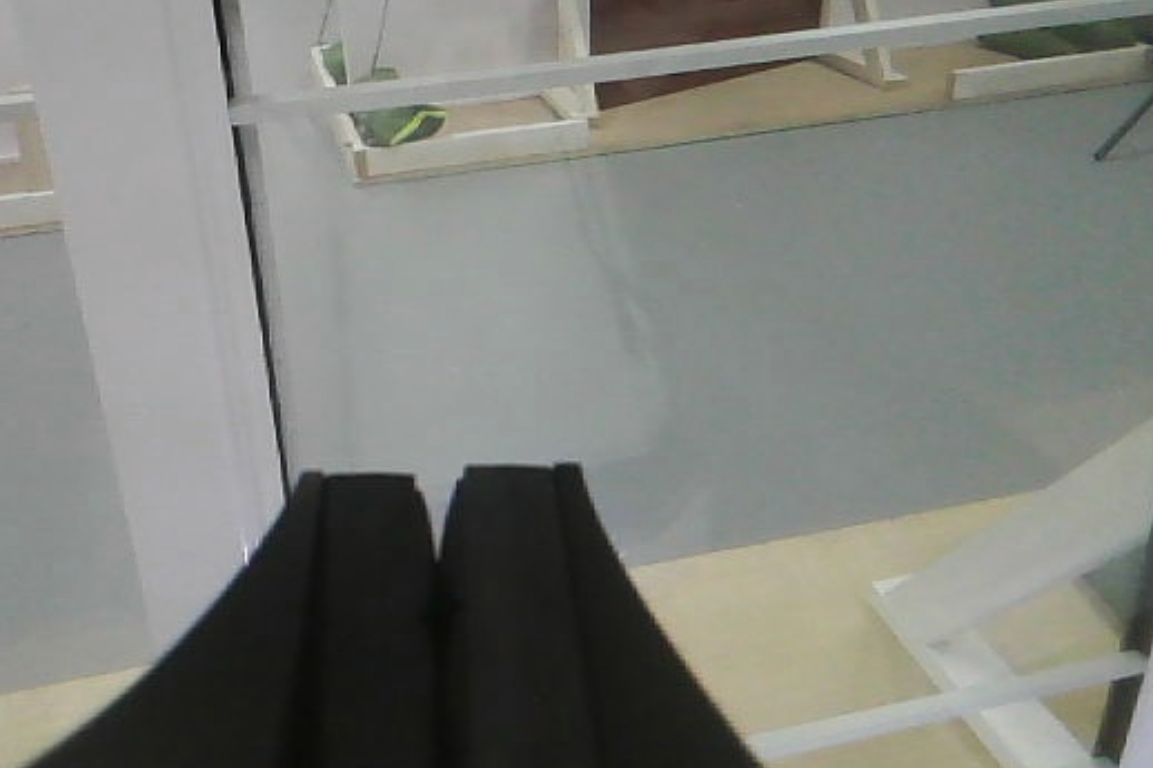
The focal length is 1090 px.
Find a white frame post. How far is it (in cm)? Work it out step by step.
Position in the image: (141, 205)
Edge pixels: (61, 216), (237, 176)
Span in the image = √((237 − 61)² + (216 − 176)²) = 180 px
Real span ≈ 7.5 cm
Distance from the camera = focal length × real span / span in the image = 1090 × 7.5 / 180 = 45.4 cm
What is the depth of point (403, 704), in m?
0.08
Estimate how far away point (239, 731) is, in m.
0.07
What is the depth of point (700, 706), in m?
0.08
